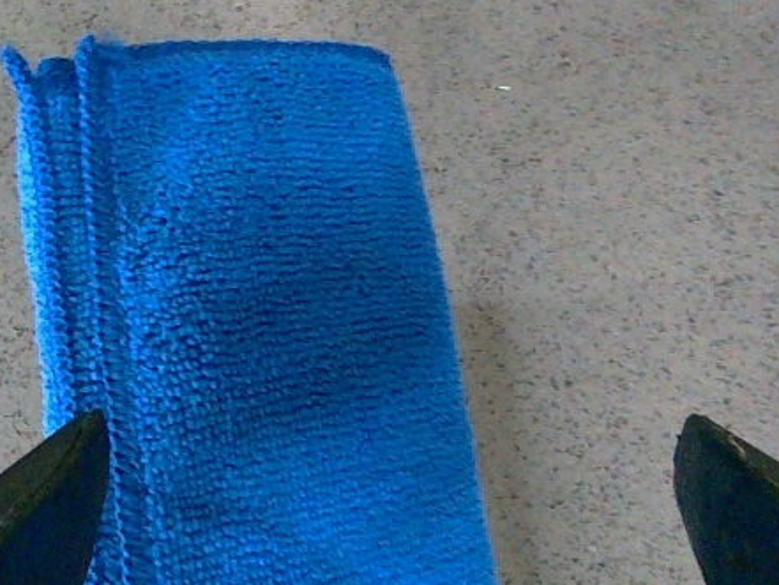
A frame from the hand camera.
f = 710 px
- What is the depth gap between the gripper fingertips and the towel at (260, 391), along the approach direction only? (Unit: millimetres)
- around 29 mm
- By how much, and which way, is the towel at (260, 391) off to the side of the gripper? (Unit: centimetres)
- left 2 cm
